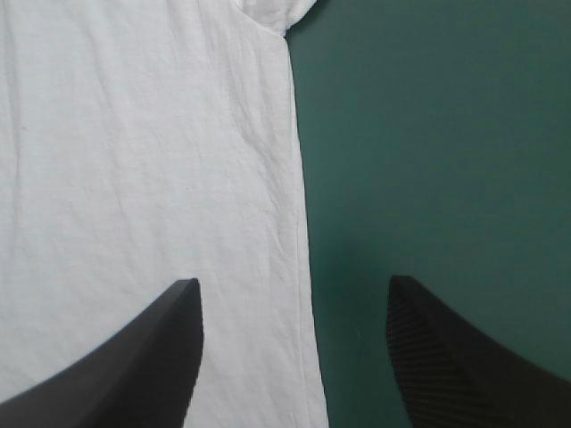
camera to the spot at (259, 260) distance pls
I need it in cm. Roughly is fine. 31 centimeters.
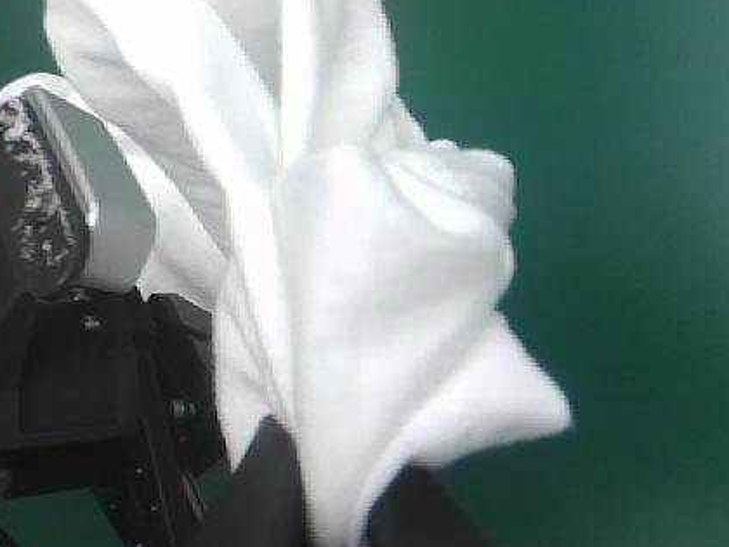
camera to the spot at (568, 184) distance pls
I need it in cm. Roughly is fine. 30 centimeters.
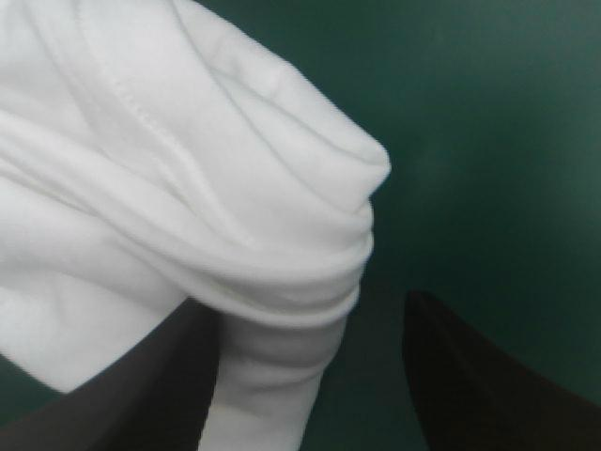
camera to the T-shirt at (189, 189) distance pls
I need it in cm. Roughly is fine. 10 centimeters.
